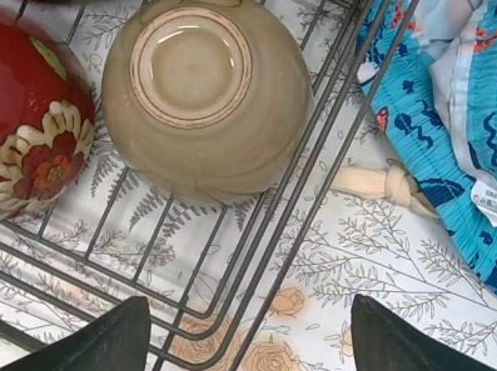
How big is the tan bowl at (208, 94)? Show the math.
Physical size ~ 9.7 cm
Opposite edges: (112, 46), (299, 139)
Apparent size = sqrt((299 - 112)**2 + (139 - 46)**2) = 209 px
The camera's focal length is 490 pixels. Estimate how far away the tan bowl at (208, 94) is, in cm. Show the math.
Distance from the camera = focal length * physical size / apparent size = 490 * 9.7 / 209 = 22.7 cm
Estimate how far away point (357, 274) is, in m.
0.296
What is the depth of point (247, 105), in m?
0.213
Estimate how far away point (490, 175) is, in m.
0.256
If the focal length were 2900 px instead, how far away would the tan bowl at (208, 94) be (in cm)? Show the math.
Distance from the camera = focal length * physical size / apparent size = 2900 * 9.7 / 209 = 134.6 cm
